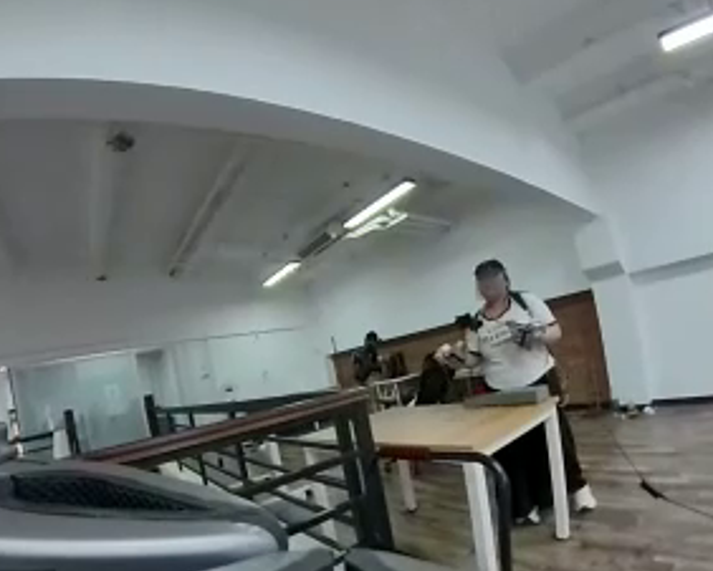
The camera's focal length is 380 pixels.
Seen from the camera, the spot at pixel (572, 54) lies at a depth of 289 cm.
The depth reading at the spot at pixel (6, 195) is 340 cm.
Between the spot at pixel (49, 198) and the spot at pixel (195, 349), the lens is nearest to the spot at pixel (49, 198).
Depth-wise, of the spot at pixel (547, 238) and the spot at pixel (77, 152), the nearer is the spot at pixel (77, 152).
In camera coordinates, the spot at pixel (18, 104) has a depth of 99 cm.
